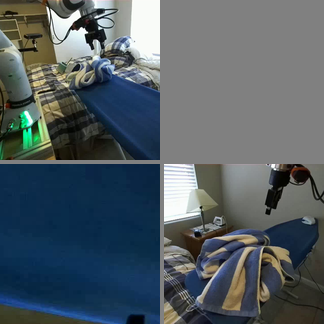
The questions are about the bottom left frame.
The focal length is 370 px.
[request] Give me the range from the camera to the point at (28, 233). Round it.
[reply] 44 cm
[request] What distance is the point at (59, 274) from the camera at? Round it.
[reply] 45 cm
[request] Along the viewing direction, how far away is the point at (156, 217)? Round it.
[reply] 39 cm
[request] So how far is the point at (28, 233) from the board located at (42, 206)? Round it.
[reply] 4 cm
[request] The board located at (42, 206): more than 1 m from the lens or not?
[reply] no
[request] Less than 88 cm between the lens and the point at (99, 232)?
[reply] yes
